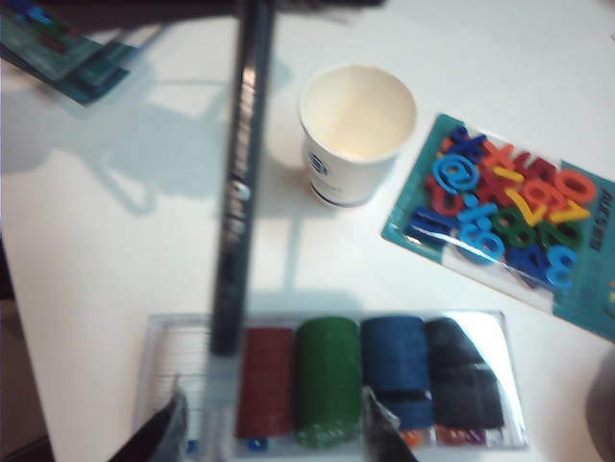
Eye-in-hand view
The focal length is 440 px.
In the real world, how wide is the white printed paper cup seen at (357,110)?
0.066 meters

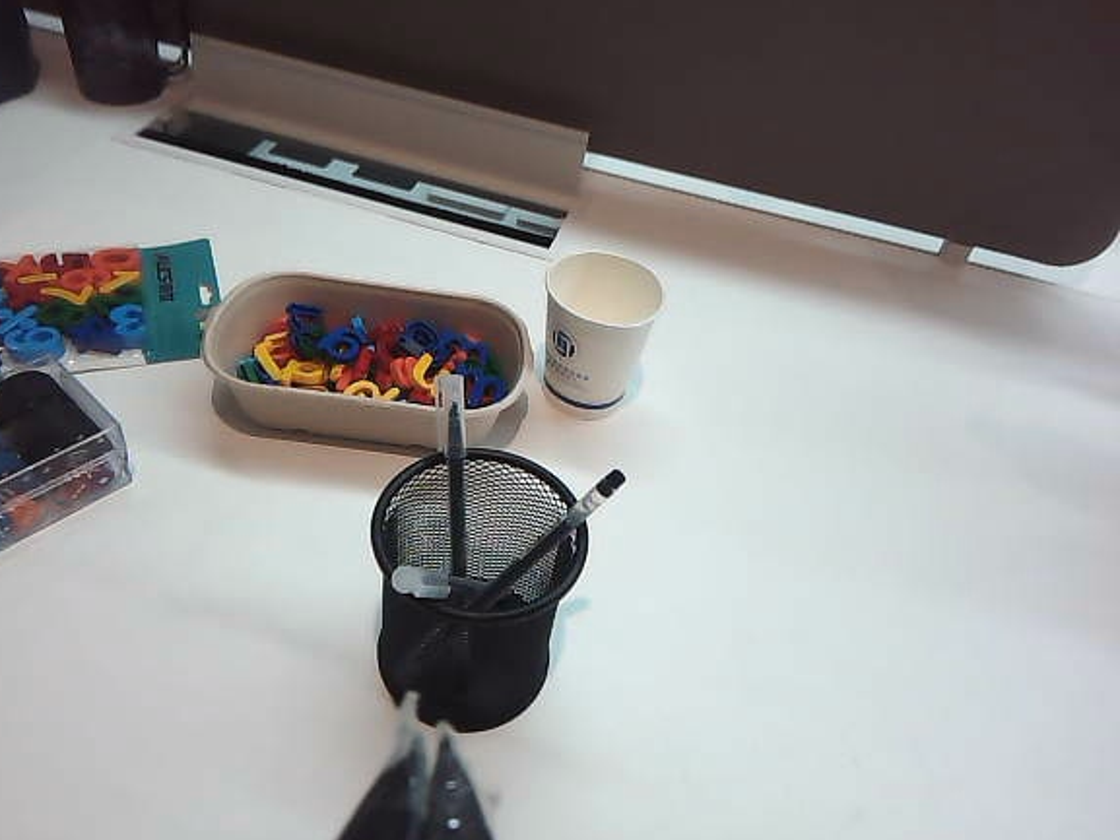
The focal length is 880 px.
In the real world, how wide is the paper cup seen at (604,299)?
0.060 meters

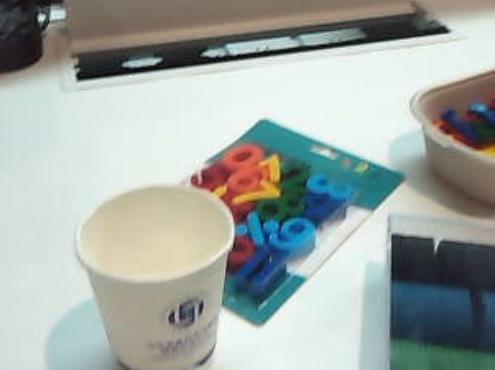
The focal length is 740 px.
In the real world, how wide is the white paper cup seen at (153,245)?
0.065 meters

